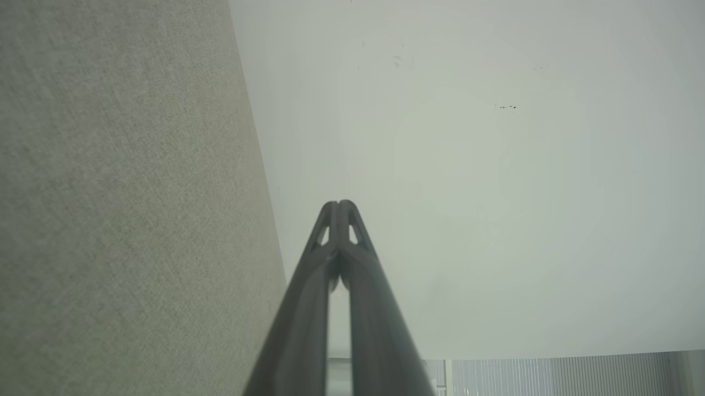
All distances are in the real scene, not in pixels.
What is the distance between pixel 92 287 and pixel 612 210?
97.0 cm

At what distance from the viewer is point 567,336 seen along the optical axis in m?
0.886

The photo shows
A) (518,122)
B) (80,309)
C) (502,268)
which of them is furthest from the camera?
(502,268)

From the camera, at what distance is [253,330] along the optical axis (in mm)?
359

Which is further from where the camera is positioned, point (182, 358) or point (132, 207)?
point (182, 358)

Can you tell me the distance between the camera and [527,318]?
87.5 cm

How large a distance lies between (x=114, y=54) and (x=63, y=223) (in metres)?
0.102

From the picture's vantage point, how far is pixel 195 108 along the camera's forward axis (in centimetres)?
23.6

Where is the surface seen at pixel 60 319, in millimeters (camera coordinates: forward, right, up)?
(126, -145, -65)

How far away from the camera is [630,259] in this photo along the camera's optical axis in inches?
28.93

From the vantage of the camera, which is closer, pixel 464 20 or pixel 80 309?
pixel 80 309

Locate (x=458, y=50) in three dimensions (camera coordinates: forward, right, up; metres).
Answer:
(0.534, 0.218, 0.280)

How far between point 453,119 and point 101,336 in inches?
25.40

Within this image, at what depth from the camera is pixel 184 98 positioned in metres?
0.223

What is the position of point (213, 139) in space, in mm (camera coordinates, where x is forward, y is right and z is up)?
(267, -136, 50)

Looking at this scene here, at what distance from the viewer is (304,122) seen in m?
0.614

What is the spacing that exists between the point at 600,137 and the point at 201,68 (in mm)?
786

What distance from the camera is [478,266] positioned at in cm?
78.5

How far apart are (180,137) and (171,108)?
23mm

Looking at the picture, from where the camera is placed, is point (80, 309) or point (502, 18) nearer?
point (80, 309)

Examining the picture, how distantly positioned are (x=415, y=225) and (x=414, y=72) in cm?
41.3

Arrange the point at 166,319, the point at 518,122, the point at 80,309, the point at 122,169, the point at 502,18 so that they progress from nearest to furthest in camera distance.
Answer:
the point at 80,309 → the point at 122,169 → the point at 166,319 → the point at 502,18 → the point at 518,122

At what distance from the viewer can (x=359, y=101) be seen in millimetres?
588
